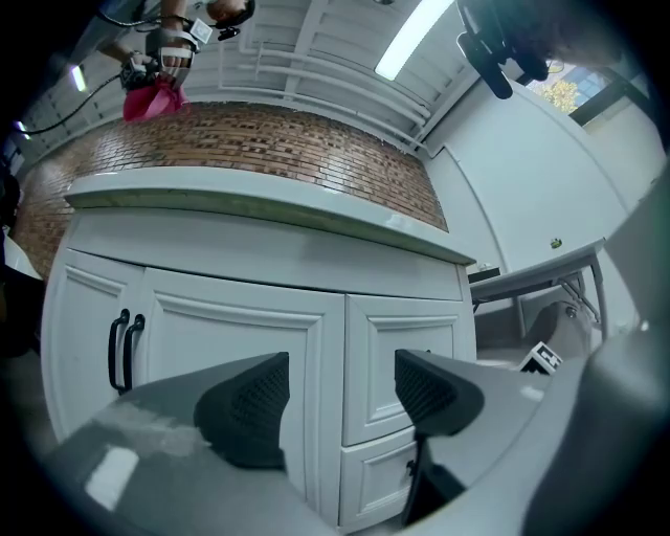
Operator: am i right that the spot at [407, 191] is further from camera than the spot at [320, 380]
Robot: yes
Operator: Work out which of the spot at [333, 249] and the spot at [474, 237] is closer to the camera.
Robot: the spot at [333, 249]
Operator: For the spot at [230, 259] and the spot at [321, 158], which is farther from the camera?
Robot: the spot at [321, 158]
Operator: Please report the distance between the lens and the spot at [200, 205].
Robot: 17.2 centimeters
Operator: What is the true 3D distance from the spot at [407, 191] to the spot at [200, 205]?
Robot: 148.2 centimeters
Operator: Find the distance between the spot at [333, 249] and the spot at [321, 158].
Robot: 109.5 centimeters
